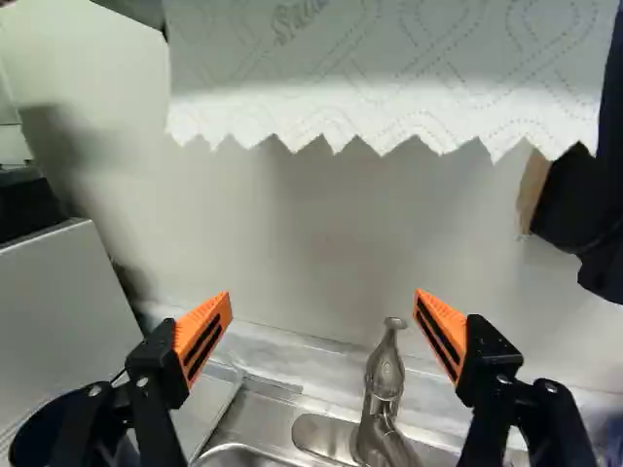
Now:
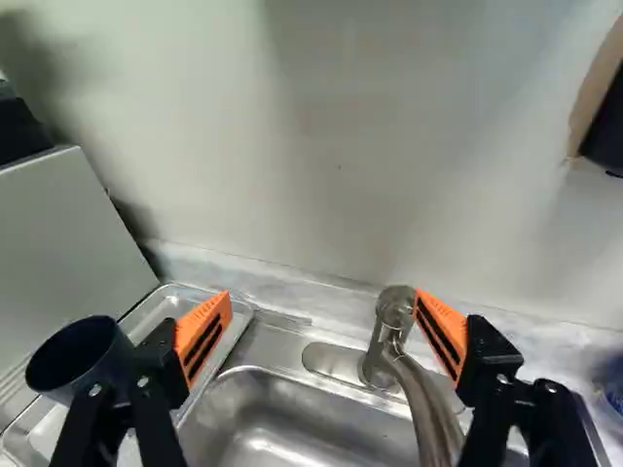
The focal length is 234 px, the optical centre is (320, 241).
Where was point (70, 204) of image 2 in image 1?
[73, 272]
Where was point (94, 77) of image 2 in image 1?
[113, 160]
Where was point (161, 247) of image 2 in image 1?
[153, 309]
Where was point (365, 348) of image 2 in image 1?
[358, 420]
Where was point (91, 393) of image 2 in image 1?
on the gripper
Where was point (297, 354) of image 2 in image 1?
[287, 429]
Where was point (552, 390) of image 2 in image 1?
on the gripper
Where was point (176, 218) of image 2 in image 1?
[172, 281]
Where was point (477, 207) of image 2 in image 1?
[452, 276]
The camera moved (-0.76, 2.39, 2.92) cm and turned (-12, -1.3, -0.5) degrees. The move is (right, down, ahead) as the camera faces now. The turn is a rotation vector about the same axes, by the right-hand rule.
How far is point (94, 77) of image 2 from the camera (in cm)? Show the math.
Match in image 1: (113, 160)
Lens distortion: too large to triangulate
Depth by eye ≈ 33.9 cm
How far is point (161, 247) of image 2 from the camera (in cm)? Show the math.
Match in image 1: (153, 309)
Lens distortion: small
Corrected for the turn = (153, 309) rotated by (12, 1.3, 0.5) degrees = (166, 256)
Disparity in y = 256 - 247 = 9 px, too small to triangulate
Depth by eye ≈ 51.3 cm
